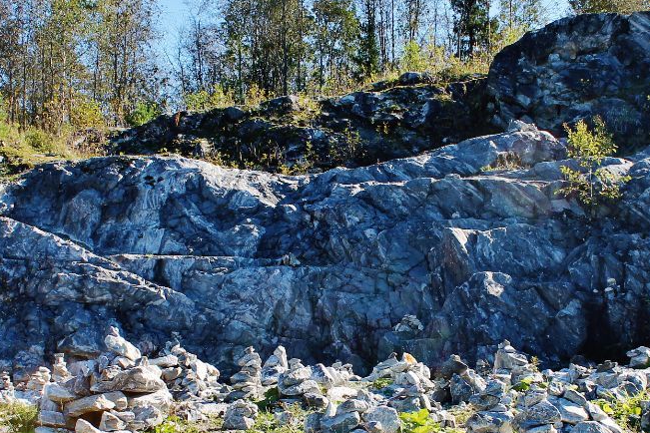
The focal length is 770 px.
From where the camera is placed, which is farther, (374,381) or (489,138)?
(489,138)

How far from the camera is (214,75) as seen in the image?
3855 centimetres

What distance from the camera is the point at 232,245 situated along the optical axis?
1693cm

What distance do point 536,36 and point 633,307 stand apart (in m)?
10.8

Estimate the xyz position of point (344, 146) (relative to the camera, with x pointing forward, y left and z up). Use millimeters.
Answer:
(21629, -580, 1937)

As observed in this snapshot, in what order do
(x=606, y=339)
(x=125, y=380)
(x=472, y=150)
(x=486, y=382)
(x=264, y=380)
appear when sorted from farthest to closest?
(x=472, y=150) → (x=606, y=339) → (x=264, y=380) → (x=486, y=382) → (x=125, y=380)

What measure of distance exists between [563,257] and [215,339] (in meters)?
7.43

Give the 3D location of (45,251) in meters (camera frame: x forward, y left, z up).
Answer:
(16.25, 5.80, -0.76)

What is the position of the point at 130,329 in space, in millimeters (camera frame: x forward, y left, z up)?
(15442, 3892, -2288)

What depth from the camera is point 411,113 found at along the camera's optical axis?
2293 cm

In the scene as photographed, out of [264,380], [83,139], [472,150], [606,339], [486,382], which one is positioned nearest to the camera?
[486,382]

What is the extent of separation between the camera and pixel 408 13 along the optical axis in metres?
37.1

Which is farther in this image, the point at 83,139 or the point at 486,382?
the point at 83,139

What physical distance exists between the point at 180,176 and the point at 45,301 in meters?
4.18

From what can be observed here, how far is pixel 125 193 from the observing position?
1756cm

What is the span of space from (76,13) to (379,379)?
23.5 m

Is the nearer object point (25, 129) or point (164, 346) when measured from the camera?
point (164, 346)

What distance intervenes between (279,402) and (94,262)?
7.81m

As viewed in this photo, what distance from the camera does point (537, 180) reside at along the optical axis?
17355 mm

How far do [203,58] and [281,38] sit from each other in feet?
23.6

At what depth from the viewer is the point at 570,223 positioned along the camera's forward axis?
16.5 meters

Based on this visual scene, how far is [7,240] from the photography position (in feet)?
53.6

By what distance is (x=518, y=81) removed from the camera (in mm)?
22525
